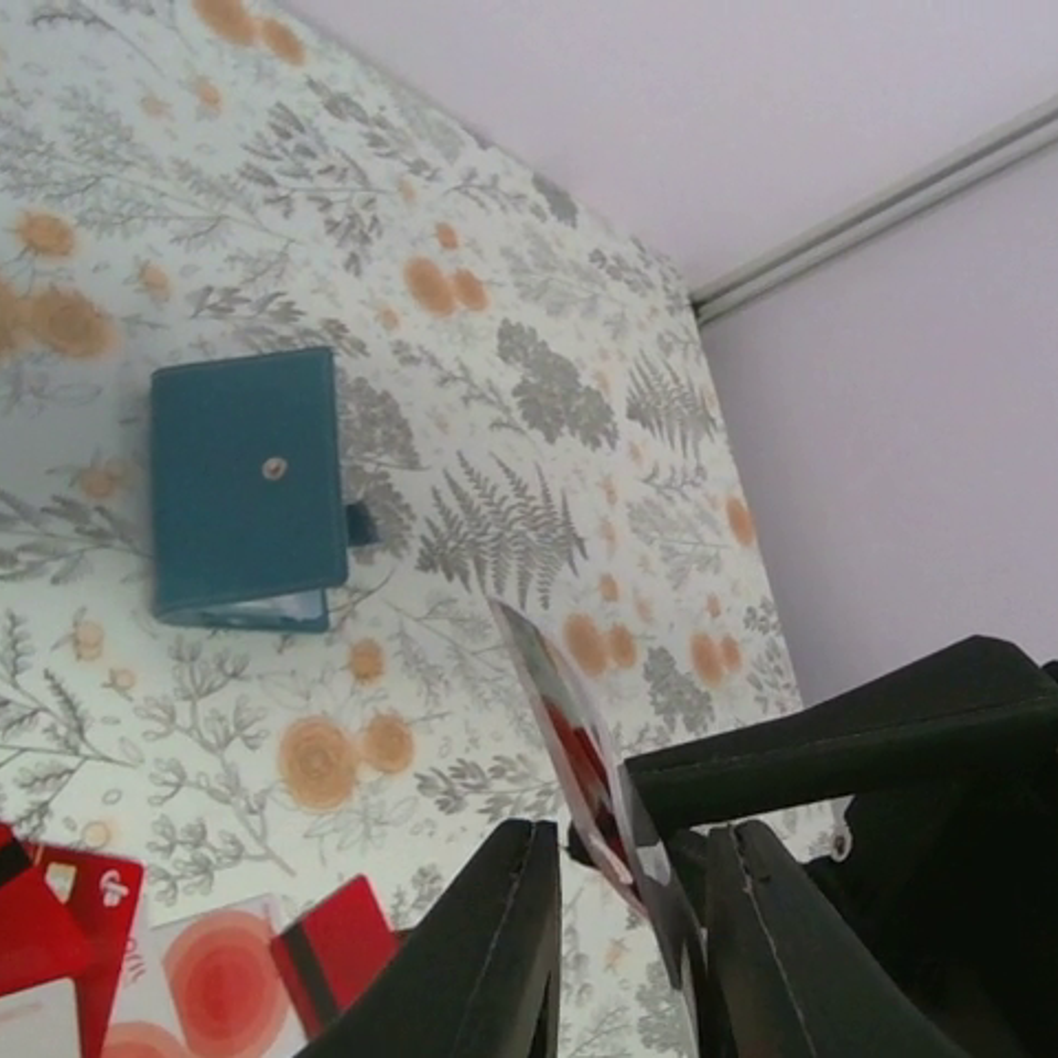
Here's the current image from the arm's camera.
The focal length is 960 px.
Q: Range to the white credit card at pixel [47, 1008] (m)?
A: about 0.285 m
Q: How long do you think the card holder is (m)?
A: about 0.111 m
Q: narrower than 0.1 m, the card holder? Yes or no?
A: yes
